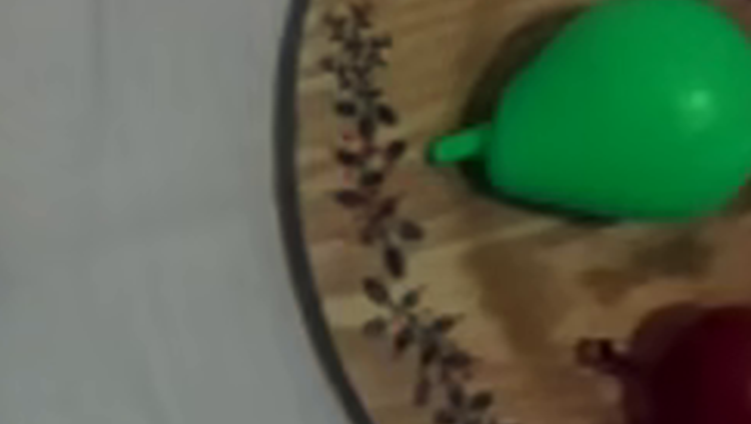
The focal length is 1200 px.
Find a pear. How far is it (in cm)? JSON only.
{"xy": [628, 131], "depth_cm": 32.5}
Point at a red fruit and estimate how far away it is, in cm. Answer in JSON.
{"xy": [737, 369], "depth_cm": 33.6}
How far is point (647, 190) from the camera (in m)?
0.33
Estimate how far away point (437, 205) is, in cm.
36.3
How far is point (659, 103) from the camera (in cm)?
32.1
